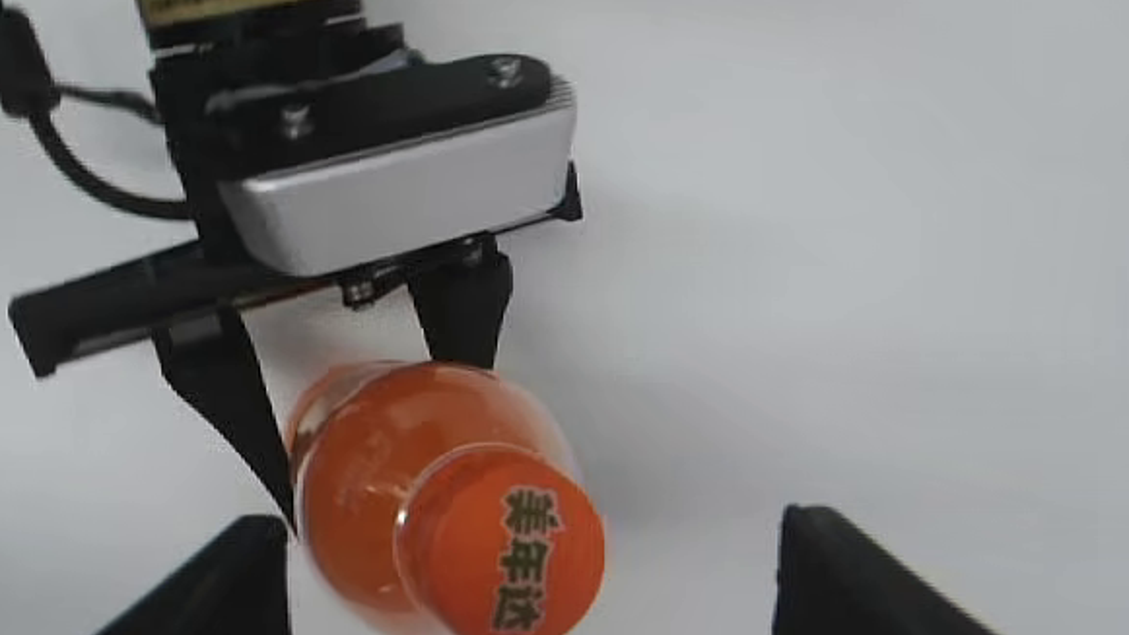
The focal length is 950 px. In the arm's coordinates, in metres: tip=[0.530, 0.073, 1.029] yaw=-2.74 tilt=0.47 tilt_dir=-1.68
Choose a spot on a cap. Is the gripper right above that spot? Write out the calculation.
Cap: pixel (508, 548)
Where the gripper would land: (504, 553)
Gap right in the picture ≈ 0.000 m
Gap up in the picture ≈ 0.001 m
Picture right, in the arm's axes = (cos(yaw), sin(yaw)) = (cos(-2.74), sin(-2.74)) = (-0.920, -0.391)
Picture up, in the arm's axes = (-sin(yaw), cos(yaw)) = (0.391, -0.920)
Move = gap right × picture right + gap up × picture up = 0.000 × (-0.920, -0.391) + 0.001 × (0.391, -0.920) = (0.000, -0.001) m
New position = tip + move = (0.530, 0.073) + (0.000, -0.001) = (0.530, 0.072) m
Length of the move = √(0.000² + (-0.001)²) = 0.001 m
Lined up (within 0.02 m)? 0.001 < 0.02, so yes
